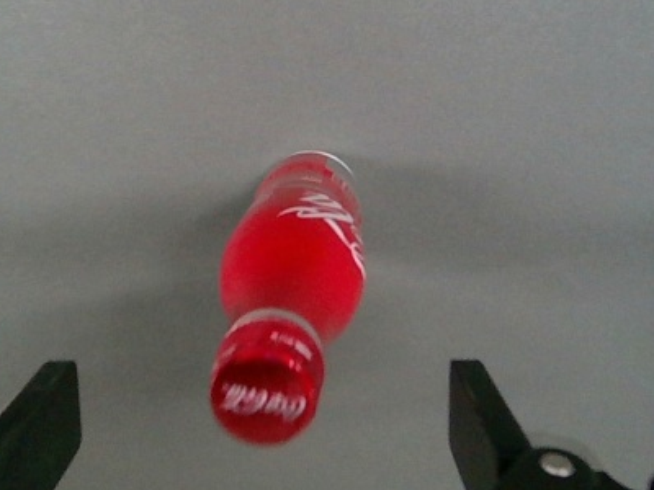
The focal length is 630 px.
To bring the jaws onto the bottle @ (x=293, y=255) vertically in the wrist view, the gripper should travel 1.6 cm up.
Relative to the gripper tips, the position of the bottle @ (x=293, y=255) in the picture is higher.
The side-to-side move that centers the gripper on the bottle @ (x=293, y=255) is 0.8 cm to the right.
